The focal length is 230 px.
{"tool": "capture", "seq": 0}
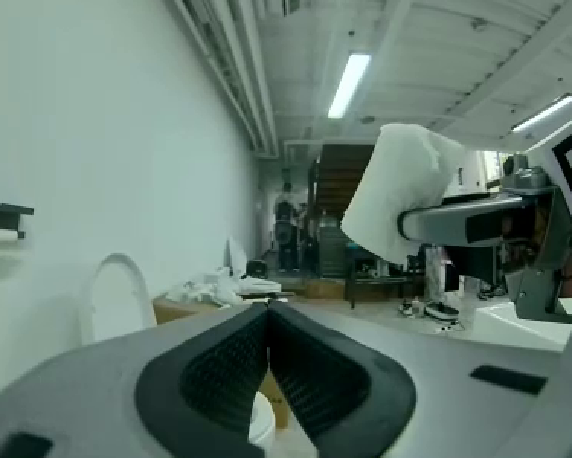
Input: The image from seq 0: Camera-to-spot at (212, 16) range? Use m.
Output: 1.23
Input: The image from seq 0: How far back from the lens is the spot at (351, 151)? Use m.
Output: 4.28
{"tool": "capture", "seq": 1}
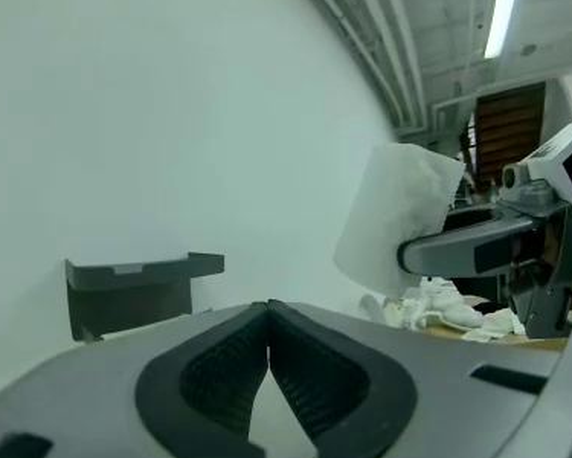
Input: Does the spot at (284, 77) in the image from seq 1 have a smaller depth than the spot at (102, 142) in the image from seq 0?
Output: Yes.
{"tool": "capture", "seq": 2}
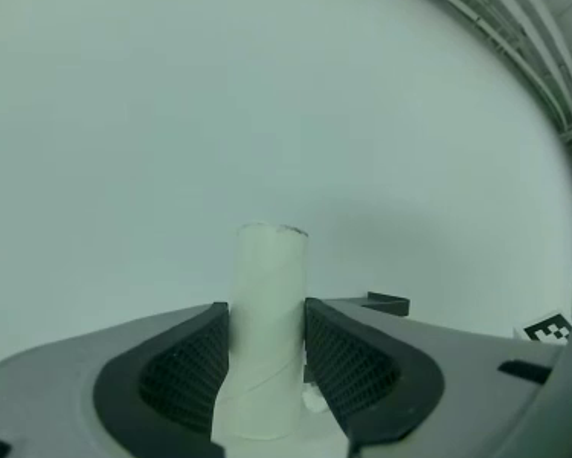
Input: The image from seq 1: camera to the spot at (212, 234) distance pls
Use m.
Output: 0.39
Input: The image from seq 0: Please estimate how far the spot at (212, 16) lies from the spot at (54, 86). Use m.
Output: 1.41
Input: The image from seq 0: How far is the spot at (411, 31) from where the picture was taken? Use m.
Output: 1.64
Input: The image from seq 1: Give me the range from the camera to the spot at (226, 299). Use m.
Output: 0.40
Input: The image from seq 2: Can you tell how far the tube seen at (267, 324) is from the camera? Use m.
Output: 0.12
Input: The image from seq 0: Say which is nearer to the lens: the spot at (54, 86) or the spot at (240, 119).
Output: spot at (54, 86)
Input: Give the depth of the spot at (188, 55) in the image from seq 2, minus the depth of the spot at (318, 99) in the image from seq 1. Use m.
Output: -0.54
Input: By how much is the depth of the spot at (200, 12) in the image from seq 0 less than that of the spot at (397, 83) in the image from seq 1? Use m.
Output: 1.00
